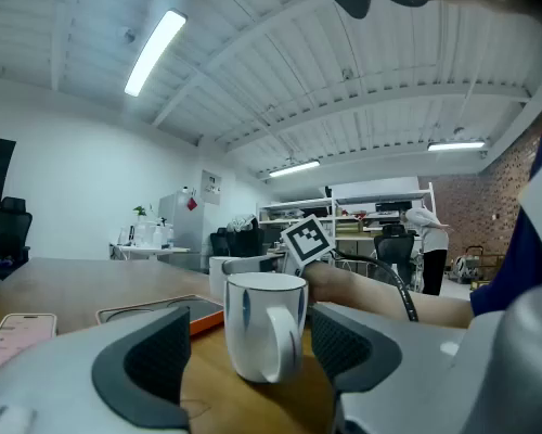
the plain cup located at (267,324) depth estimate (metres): 0.12
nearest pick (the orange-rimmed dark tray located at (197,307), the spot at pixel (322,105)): orange-rimmed dark tray located at (197,307)
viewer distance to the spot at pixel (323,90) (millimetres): 2145
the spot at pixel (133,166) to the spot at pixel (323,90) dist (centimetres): 311
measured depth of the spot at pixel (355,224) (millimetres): 2512
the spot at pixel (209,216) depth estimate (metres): 2.99
